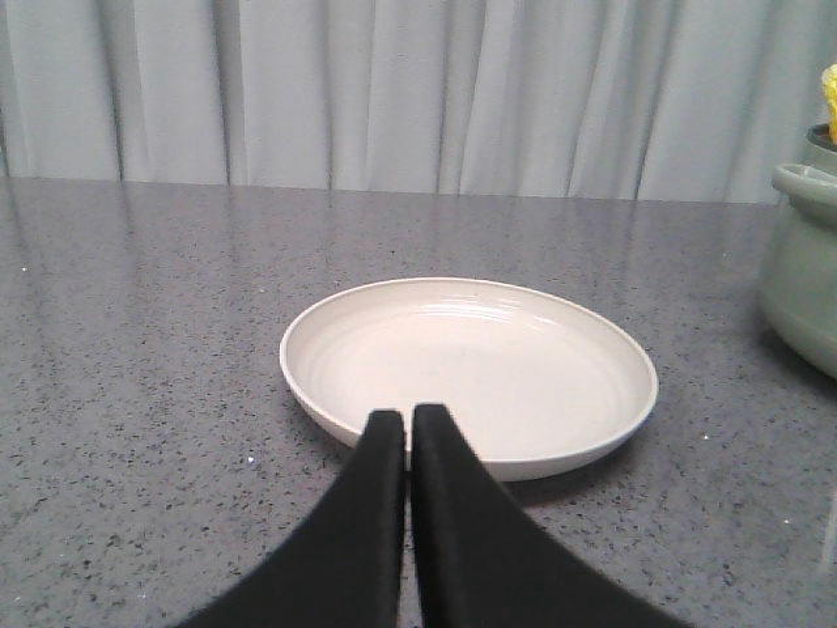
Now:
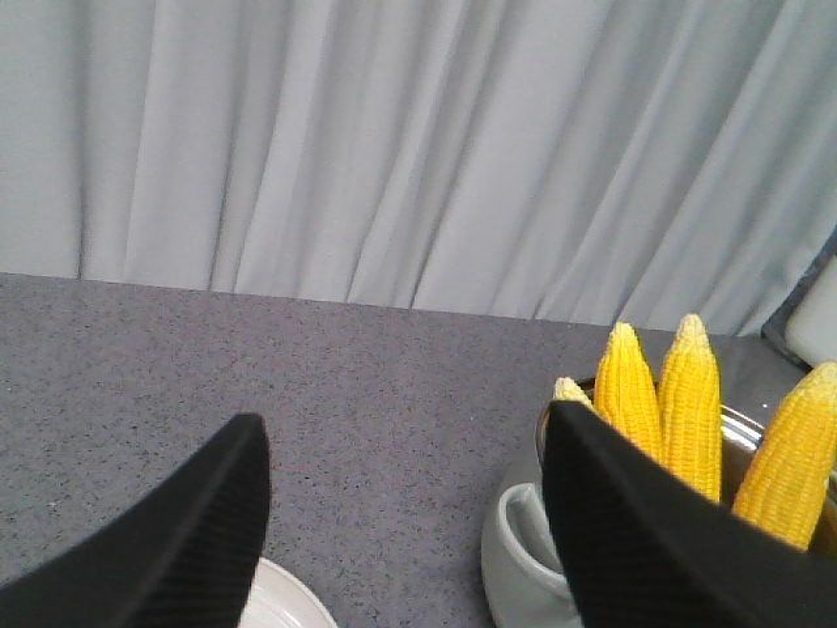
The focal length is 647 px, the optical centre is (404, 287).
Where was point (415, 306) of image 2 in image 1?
[640, 197]
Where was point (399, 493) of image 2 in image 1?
[654, 291]
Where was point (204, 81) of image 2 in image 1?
out of view
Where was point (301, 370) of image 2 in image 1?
[533, 231]
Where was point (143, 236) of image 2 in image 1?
[379, 145]
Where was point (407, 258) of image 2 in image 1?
[625, 145]
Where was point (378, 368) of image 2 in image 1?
[610, 230]
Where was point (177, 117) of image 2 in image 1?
[402, 23]
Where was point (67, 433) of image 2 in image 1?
[338, 255]
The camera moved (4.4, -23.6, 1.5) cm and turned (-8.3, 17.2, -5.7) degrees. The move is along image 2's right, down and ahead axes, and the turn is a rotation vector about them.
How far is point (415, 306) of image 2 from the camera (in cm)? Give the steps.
Same point in image 1: (640, 197)
Lens distortion: small
Corrected for the turn = (640, 197) rotated by (8.3, -17.2, 5.7) degrees = (452, 121)
Shift in y = 121 - 306 = -185 px
Pixels from centre = 121 - 287 = -166 px
Depth = (focal length * move down - pixels from centre * move ahead) / shift = (647 * (-23.6) - (-166) * 1.5) / (-185) = (-15269.2 - (-249)) / (-185) = -15020.2 / (-185) = 81.2 cm
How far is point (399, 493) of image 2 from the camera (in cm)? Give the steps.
Same point in image 1: (654, 291)
Lens distortion: small
Corrected for the turn = (654, 291) rotated by (8.3, -17.2, 5.7) degrees = (452, 213)
Shift in y = 213 - 493 = -280 px
Pixels from centre = 213 - 287 = -74 px
Depth = (focal length * move down - pixels from centre * move ahead) / shift = (647 * (-23.6) - (-74) * 1.5) / (-280) = (-15269.2 - (-111)) / (-280) = -15158.2 / (-280) = 54.1 cm
